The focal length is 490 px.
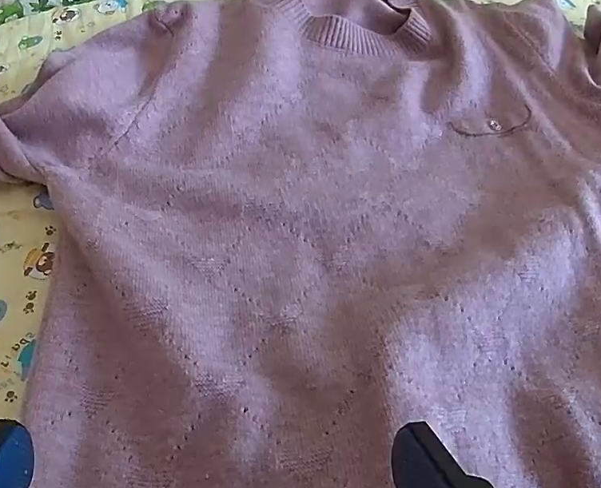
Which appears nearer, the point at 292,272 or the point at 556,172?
the point at 292,272

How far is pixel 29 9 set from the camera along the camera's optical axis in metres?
0.446

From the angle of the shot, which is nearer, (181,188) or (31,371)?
(31,371)

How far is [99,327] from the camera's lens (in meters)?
0.236

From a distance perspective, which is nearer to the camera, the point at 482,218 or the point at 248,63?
the point at 482,218

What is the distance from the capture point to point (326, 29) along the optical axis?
40.6 cm

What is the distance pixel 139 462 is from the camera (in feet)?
0.638

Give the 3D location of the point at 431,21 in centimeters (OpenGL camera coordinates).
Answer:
(13.1, 21.2, -43.0)

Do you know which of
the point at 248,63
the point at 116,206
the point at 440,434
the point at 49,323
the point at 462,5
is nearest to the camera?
the point at 440,434

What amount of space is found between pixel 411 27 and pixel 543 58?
0.130m

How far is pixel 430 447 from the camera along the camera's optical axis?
0.103 meters

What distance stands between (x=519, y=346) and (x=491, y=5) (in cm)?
37.4

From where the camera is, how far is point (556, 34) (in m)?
0.409

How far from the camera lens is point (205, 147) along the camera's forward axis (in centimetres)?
33.5

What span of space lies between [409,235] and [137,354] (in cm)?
17.2

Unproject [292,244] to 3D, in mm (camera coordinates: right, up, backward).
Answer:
(-4, 0, -285)

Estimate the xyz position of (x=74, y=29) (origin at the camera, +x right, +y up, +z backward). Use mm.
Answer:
(-218, 225, -431)

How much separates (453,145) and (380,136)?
5.8 cm

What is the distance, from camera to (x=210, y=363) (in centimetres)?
21.9

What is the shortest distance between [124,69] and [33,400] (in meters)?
0.268

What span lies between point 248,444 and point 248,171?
0.601 ft

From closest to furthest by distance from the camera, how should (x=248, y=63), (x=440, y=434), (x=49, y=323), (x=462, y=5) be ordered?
(x=440, y=434), (x=49, y=323), (x=248, y=63), (x=462, y=5)

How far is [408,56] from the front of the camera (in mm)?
418
